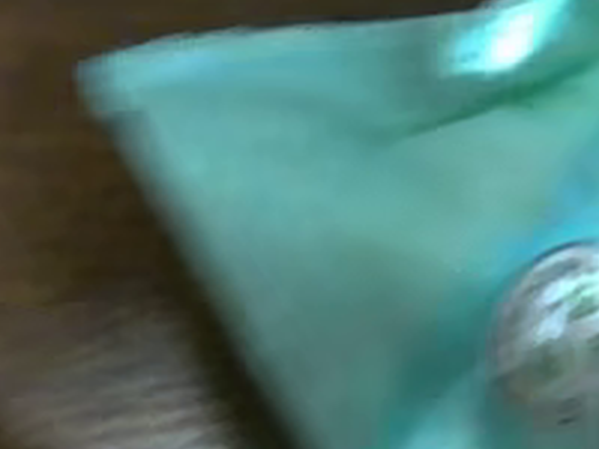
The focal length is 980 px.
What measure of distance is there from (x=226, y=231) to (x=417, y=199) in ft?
0.06

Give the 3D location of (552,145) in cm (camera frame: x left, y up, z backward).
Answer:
(-2.2, 0.7, -8.2)

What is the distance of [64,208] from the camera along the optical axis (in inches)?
3.51

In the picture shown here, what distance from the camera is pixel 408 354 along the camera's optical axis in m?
0.08

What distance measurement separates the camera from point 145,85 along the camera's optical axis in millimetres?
88

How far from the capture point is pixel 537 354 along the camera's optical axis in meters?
0.08

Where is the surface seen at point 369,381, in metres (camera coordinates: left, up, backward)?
(-0.006, -0.014, -0.084)

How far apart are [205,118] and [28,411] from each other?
0.096ft

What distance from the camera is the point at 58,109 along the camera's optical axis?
0.09 m

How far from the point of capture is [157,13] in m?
0.09

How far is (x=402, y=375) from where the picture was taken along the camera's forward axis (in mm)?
83

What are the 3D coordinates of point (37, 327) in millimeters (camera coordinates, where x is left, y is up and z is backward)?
(21, -9, -89)

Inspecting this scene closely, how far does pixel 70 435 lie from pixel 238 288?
0.02m

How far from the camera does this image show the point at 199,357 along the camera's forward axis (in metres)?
0.10

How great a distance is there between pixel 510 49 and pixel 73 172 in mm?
39

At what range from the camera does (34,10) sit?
0.282 ft
